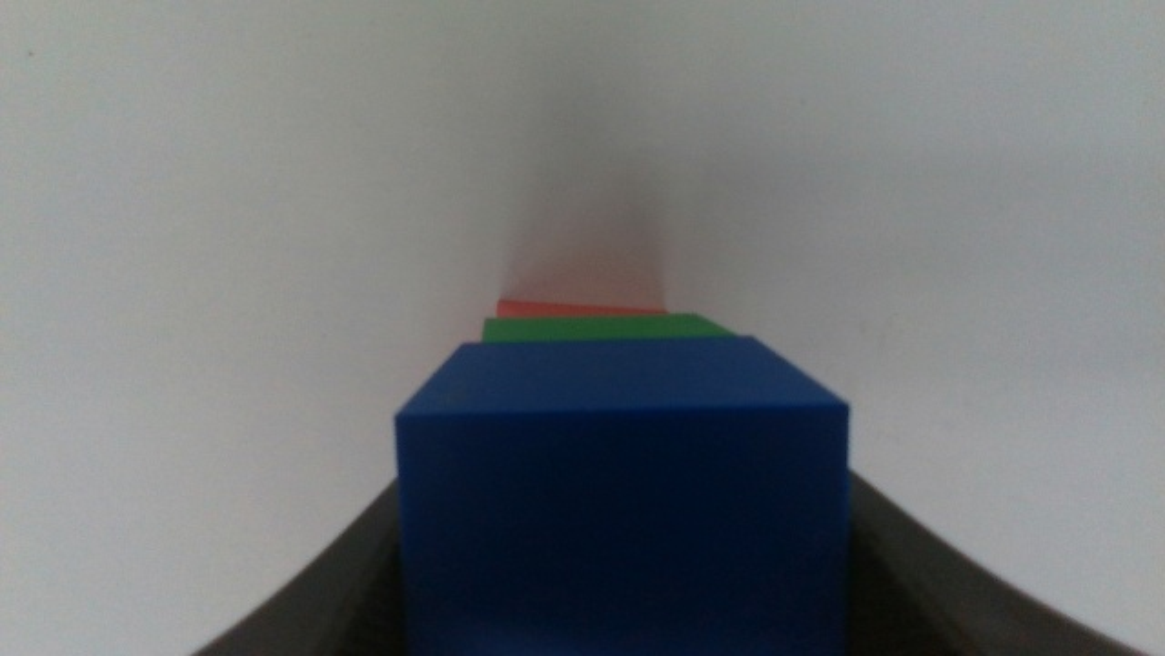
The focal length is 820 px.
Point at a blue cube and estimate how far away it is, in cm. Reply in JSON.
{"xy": [625, 492], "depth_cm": 9.7}
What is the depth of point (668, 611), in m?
0.10
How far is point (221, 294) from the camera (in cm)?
23.7
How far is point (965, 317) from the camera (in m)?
0.25
